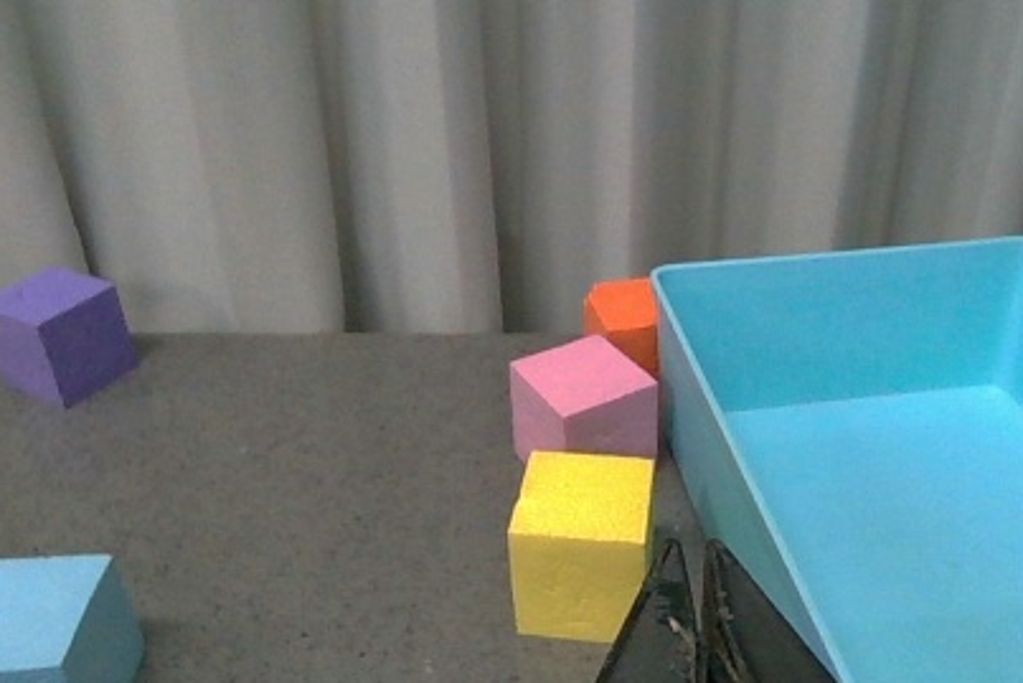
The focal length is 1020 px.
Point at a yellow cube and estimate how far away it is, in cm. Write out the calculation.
Position in the image: (577, 529)
Endpoints: (571, 639), (585, 454)
Size in pixels = √((585 - 571)² + (639 - 454)²) = 186 px
Real size ≈ 8.1 cm
Depth = focal length × real size / size in pixels = 1020 × 8.1 / 186 = 44.4 cm
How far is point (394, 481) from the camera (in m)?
0.551
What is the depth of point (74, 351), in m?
0.614
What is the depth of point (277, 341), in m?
0.686
